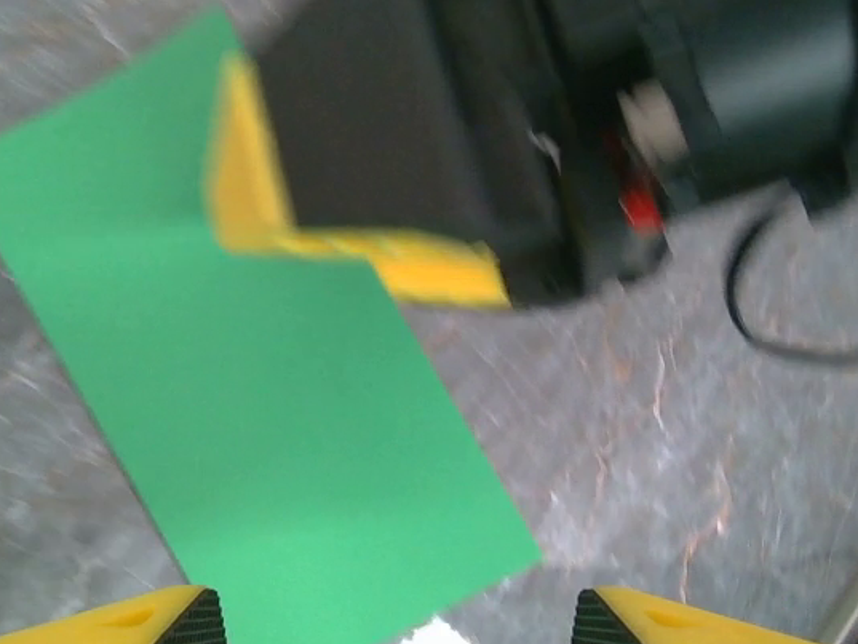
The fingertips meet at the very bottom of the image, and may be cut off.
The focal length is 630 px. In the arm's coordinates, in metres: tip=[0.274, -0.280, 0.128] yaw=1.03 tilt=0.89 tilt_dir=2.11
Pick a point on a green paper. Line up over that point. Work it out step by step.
Green paper: at (272, 408)
Spot straight below the gripper: (210, 599)
Gap right in the image ≈ 0.015 m
Gap up in the image ≈ 0.060 m
Image right, in the arm's axes = (cos(yaw), sin(yaw)) = (cos(1.03), sin(1.03)) = (0.515, 0.857)
Image up, in the arm's axes = (-sin(yaw), cos(yaw)) = (-0.857, 0.515)
Move = gap right × image right + gap up × image up = 0.015 × (0.515, 0.857) + 0.060 × (-0.857, 0.515) = (-0.044, 0.044) m
New position = tip + move = (0.274, -0.280) + (-0.044, 0.044) = (0.230, -0.236) m
Length of the move = √((-0.044)² + 0.044²) = 0.062 m
Lined up already (within 0.02 m)? 0.062 ≥ 0.02, so no
